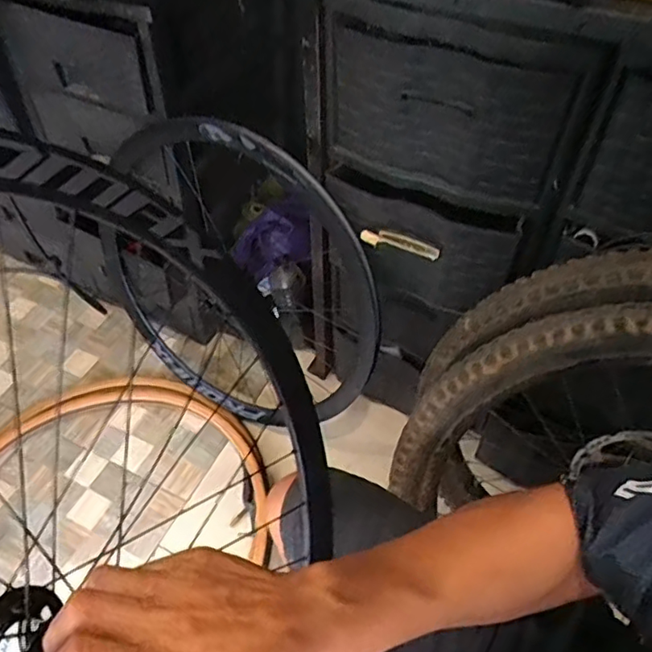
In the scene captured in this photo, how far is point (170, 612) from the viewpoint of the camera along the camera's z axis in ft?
0.943

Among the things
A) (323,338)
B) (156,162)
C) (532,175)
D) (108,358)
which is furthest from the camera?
(108,358)

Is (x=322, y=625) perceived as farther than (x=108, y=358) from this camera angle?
No

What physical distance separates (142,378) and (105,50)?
0.689 meters

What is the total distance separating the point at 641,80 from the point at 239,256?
0.794 meters

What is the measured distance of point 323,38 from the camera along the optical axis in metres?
0.750

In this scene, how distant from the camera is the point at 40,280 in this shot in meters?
1.554

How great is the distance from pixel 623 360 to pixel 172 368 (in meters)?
0.940

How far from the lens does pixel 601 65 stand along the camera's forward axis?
24.05 inches

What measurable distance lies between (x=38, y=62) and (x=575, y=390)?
1.030m

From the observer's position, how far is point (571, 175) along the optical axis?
0.712 m

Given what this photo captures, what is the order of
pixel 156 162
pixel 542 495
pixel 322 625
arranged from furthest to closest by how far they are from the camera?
pixel 156 162 > pixel 542 495 > pixel 322 625

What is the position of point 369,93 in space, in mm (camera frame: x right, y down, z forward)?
(59, -310, 768)

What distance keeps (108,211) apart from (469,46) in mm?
466

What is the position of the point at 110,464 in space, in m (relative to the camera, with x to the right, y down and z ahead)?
(-0.453, 0.291, 1.210)

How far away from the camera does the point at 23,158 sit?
36.1 cm

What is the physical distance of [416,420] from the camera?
79.9 cm

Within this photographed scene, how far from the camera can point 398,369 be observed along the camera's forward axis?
1.171 meters

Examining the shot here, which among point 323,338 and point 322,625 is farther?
point 323,338

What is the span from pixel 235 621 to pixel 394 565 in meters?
0.103

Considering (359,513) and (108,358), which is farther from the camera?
(108,358)

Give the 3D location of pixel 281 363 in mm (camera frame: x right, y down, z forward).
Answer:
(-44, 37, 562)

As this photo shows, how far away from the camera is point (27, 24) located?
37.82 inches
